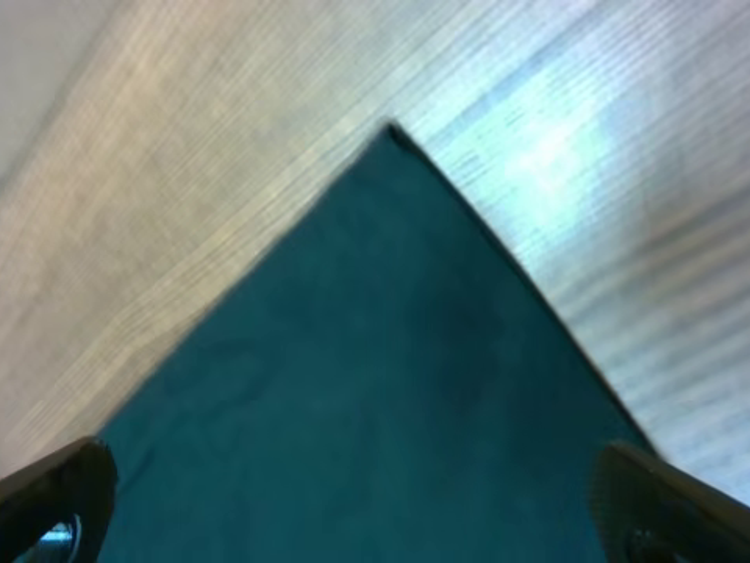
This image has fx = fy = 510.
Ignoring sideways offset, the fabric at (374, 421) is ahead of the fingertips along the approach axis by 129 millimetres.
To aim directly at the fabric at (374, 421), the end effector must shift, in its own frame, down.
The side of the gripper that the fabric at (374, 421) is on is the right.
